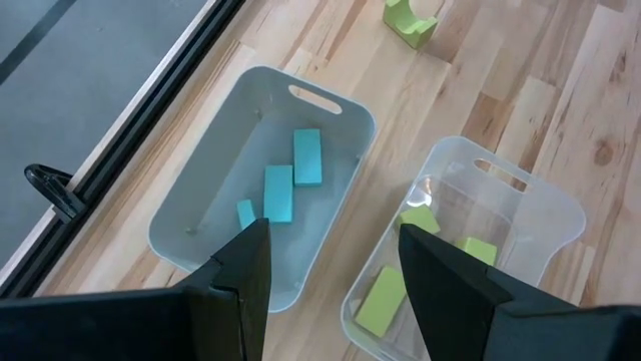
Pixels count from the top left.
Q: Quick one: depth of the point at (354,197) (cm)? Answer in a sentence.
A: The range from the camera to the point at (354,197) is 35.7 centimetres.
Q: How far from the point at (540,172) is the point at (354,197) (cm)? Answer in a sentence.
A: A straight line from the point at (354,197) to the point at (540,172) would be 21.3 centimetres long.
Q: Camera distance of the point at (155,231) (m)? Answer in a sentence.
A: The range from the camera to the point at (155,231) is 0.272 metres.
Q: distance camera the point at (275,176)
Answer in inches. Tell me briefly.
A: The point at (275,176) is at a depth of 13.5 inches.
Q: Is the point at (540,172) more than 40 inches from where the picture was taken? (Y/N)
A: N.
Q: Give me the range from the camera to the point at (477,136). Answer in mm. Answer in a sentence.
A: In this image, the depth of the point at (477,136) is roughly 374 millimetres.
